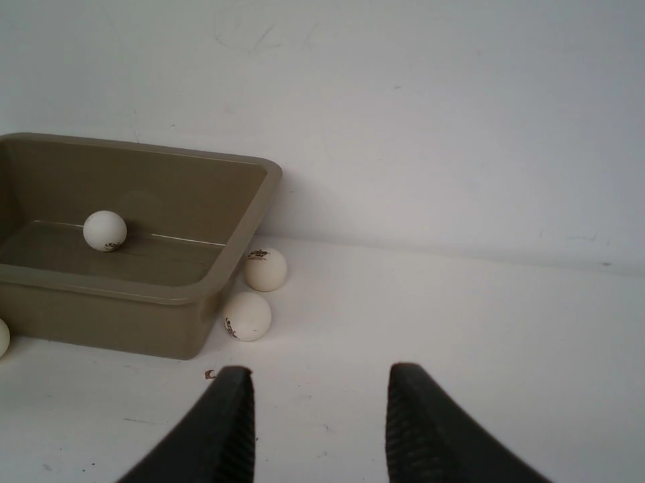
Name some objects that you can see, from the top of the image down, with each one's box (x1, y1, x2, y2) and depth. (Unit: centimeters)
- white ping pong ball: [83, 211, 127, 252]; 59.6 cm
- white ping pong ball: [244, 248, 288, 292]; 55.3 cm
- white ping pong ball: [222, 292, 271, 341]; 49.7 cm

